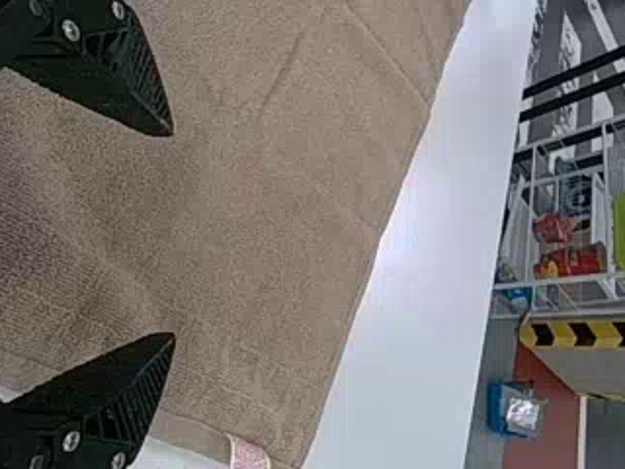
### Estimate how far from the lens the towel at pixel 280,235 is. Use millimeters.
319 mm or so.

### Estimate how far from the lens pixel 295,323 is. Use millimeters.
313 mm or so.

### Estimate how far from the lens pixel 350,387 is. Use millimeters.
334 mm or so.

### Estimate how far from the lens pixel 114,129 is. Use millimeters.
252 mm or so.

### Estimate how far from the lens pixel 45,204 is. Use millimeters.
218 mm or so.

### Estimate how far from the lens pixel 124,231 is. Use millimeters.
251 mm or so.

